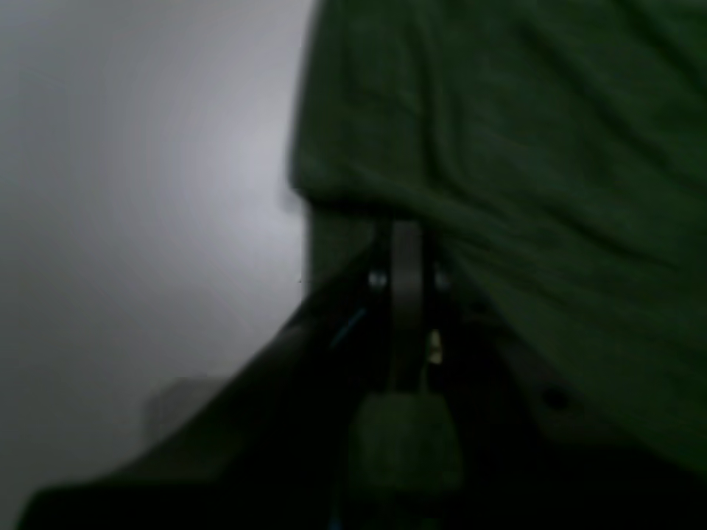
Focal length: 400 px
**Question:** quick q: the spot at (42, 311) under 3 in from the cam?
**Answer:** No.

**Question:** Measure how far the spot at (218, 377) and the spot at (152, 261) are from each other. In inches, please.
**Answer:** 2.5

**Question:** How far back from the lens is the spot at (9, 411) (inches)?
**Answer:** 8.0

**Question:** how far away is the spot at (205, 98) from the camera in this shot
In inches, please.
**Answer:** 8.0

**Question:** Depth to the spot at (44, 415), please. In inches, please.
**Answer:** 7.9

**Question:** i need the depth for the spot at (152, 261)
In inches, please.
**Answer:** 7.9

